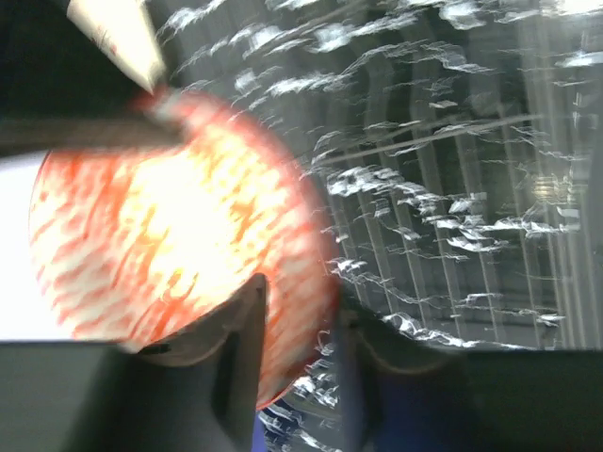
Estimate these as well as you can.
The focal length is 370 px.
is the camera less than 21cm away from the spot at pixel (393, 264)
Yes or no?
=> No.
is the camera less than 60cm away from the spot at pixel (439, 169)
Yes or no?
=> Yes.
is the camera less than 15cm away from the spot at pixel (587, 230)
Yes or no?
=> No.
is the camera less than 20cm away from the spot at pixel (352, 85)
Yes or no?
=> No.
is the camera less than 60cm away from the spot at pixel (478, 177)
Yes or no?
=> Yes.
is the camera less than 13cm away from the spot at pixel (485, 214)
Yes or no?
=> No.
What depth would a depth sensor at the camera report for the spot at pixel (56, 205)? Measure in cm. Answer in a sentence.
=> The spot at pixel (56, 205) sits 13.6cm from the camera.
